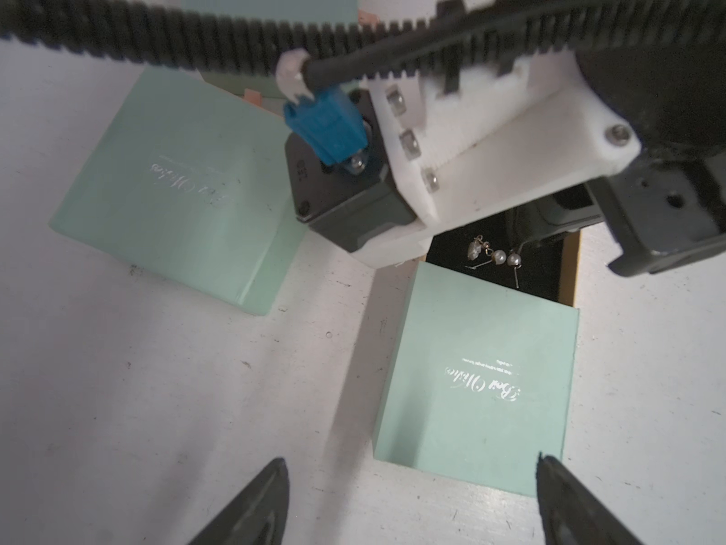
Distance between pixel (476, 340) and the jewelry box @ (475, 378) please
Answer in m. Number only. 0.017
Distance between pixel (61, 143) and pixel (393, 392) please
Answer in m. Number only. 0.229
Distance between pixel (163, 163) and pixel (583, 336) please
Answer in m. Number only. 0.249
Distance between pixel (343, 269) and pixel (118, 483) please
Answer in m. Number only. 0.152
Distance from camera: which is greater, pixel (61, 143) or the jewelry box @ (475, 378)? pixel (61, 143)
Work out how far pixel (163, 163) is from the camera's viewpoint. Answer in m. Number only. 0.144
